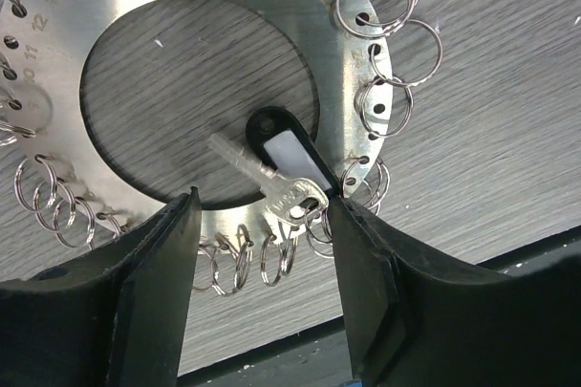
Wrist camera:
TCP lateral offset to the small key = right: 0.4 inches
